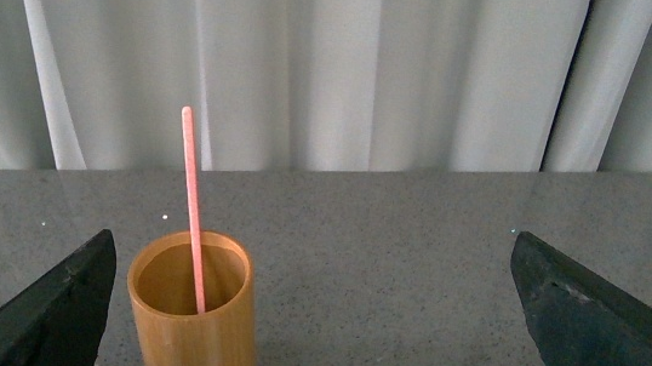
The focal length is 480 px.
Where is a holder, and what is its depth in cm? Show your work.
Location: (189, 341)
Edge pixels: (137, 327), (253, 324)
Size in the image = √((253 - 137)² + (327 - 324)²) = 116 px
Physical size ≈ 7.5 cm
Depth = focal length × physical size / size in the image = 480 × 7.5 / 116 = 31.0 cm
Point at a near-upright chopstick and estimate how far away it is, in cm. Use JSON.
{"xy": [193, 204], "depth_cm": 33.9}
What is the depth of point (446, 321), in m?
0.43
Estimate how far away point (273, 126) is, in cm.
63.1
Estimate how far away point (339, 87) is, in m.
0.59
